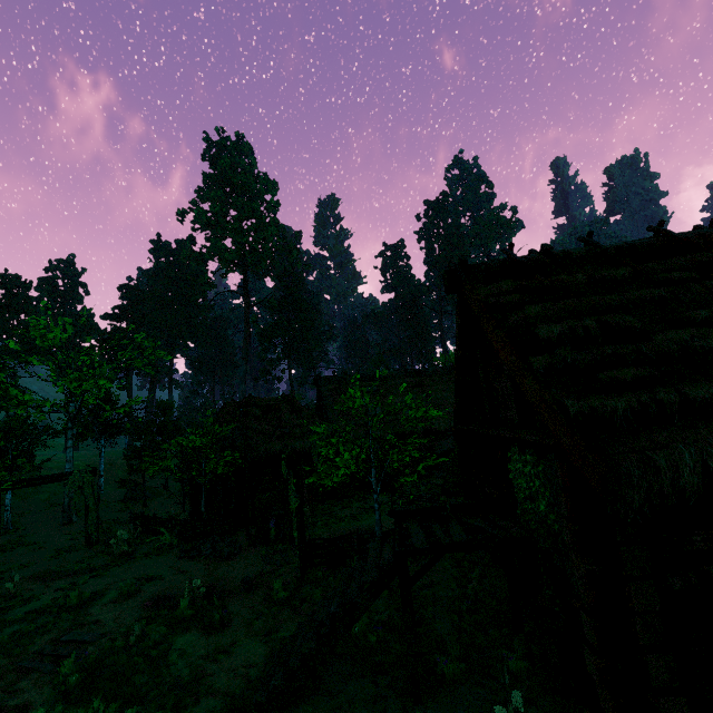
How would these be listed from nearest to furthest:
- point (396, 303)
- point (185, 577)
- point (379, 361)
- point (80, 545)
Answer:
1. point (185, 577)
2. point (80, 545)
3. point (379, 361)
4. point (396, 303)

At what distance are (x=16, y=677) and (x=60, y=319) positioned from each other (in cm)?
2418

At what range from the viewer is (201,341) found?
59562 millimetres

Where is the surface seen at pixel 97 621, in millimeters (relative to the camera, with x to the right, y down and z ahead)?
(-6755, 6900, 9297)

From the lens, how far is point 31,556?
1600 centimetres

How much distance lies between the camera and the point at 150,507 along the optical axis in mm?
26938

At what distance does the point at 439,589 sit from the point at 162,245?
7078 centimetres

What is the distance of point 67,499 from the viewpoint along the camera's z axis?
74.7ft

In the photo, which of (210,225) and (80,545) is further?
(210,225)

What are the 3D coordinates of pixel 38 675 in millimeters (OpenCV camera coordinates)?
(-6465, 6488, 7246)

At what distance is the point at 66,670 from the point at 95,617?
329 centimetres

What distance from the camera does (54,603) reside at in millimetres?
10750

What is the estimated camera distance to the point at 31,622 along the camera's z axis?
31.6 ft

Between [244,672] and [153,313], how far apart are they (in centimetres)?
5956

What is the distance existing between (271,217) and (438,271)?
1223 inches

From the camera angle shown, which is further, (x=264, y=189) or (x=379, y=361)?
(x=264, y=189)

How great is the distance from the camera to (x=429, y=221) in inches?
2630

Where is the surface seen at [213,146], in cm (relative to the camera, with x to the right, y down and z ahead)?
(-2386, -3499, 5941)

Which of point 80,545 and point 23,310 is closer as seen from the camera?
point 80,545

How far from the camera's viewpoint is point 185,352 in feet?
217

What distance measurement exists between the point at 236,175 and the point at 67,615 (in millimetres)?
60454

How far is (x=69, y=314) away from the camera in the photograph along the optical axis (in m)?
56.9

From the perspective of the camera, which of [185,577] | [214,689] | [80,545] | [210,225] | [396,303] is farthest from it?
[396,303]
